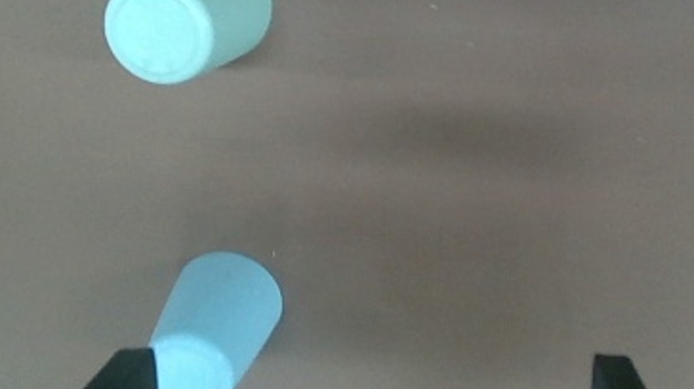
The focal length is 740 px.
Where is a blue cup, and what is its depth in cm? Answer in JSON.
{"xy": [216, 330], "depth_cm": 44.1}
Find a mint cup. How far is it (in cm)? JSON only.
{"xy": [189, 8], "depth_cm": 36.0}
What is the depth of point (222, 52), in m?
0.388
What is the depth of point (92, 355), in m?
0.536
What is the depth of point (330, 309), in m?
0.512
